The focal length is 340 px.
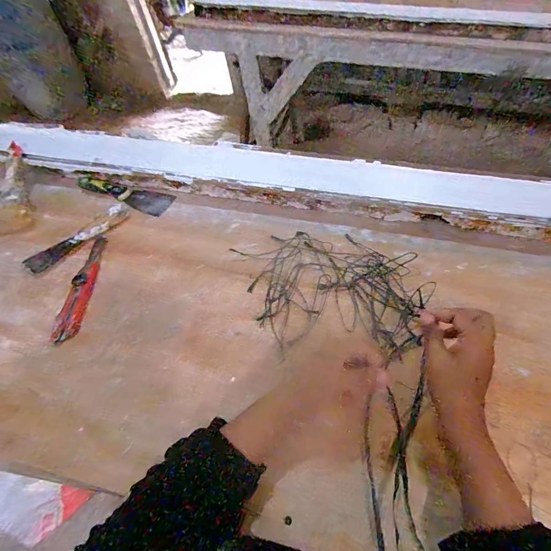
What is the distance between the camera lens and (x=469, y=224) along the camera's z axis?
516 millimetres

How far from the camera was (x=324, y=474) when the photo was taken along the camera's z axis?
354 millimetres

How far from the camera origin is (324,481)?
0.350m

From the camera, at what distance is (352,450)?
36.0cm

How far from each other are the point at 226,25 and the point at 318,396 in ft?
4.384

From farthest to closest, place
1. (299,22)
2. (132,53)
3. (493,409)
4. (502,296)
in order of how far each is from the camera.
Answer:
(132,53) → (299,22) → (502,296) → (493,409)

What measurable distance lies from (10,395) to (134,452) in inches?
7.58

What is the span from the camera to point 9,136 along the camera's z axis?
2.631 feet

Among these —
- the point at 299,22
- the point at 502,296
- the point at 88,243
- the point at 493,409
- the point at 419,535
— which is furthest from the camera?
the point at 299,22

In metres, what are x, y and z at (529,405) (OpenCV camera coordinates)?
(0.290, 0.149, 0.351)

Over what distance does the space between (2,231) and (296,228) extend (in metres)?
0.521

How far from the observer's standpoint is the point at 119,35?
231.2 cm

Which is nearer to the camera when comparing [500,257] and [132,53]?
[500,257]

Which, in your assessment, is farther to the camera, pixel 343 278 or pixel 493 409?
pixel 343 278

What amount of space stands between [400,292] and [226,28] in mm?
1213

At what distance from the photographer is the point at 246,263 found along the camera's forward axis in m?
0.544

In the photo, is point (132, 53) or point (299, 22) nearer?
point (299, 22)

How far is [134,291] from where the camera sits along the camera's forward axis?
0.530 meters

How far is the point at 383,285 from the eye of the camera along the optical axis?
0.478m

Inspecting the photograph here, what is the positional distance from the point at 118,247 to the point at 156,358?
0.722 feet

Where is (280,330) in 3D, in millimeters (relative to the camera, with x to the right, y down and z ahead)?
(12, 76, 462)

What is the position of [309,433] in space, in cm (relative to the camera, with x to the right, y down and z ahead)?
(4.2, 17.8, 37.7)

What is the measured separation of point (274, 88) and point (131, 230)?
1.015 m
